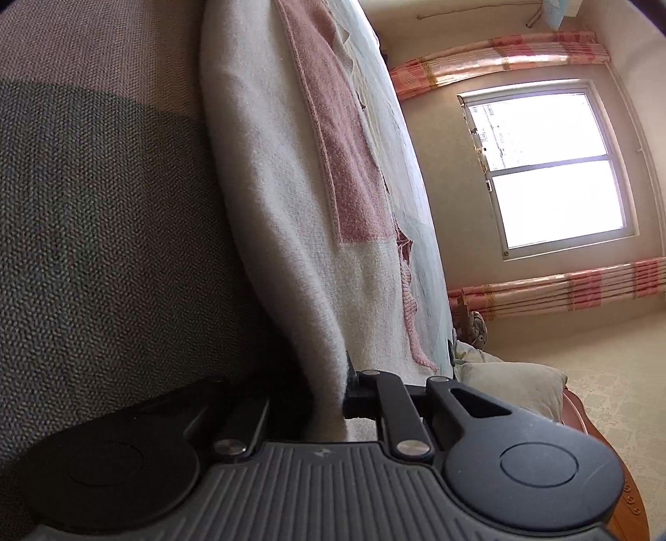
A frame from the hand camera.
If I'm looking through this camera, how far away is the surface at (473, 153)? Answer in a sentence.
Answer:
Looking through the camera, the surface at (473, 153) is about 81.6 in away.
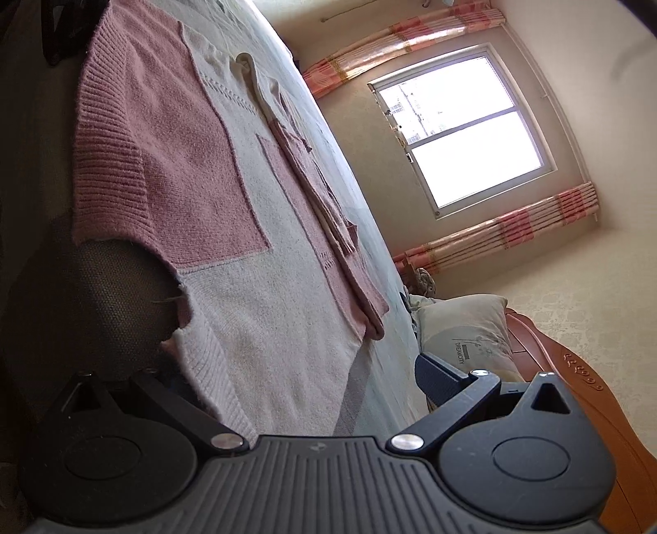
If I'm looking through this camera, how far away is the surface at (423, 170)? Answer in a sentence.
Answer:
Looking through the camera, the surface at (423, 170) is about 100.2 in away.
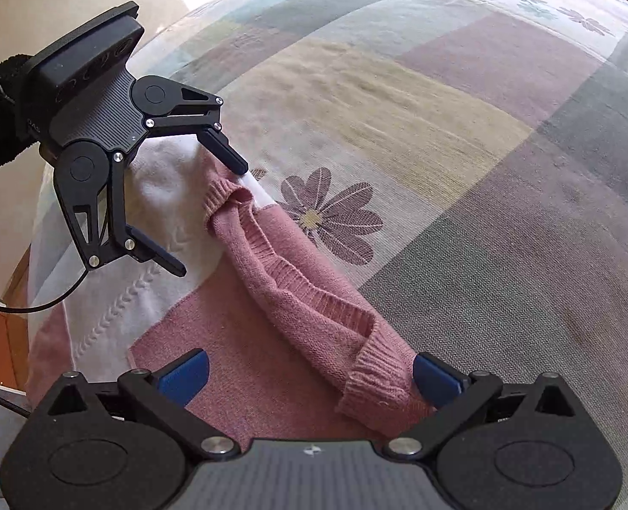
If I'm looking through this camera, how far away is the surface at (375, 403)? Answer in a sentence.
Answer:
Looking through the camera, the surface at (375, 403) is about 5.2 in away.
